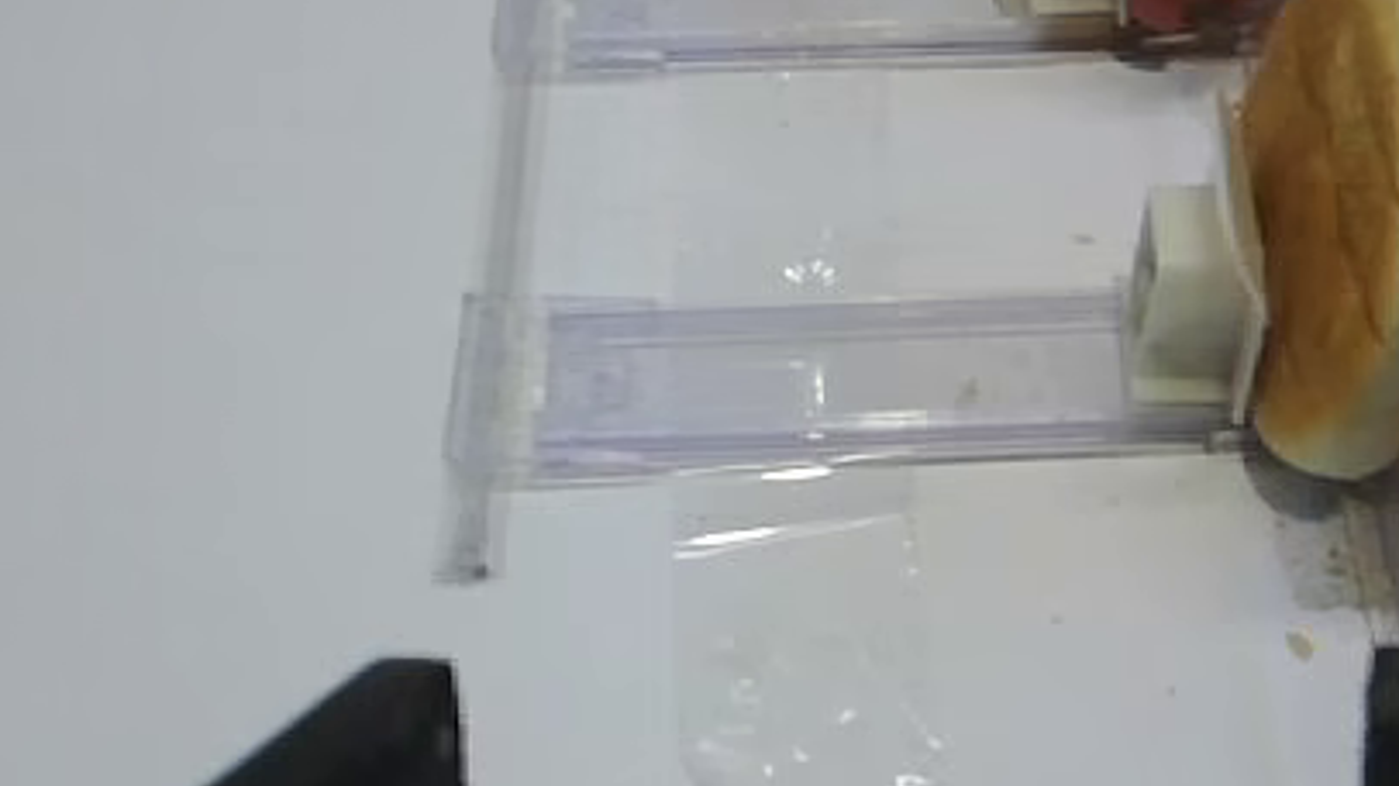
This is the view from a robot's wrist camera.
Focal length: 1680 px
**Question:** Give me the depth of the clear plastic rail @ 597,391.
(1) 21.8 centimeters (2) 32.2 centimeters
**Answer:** (2) 32.2 centimeters

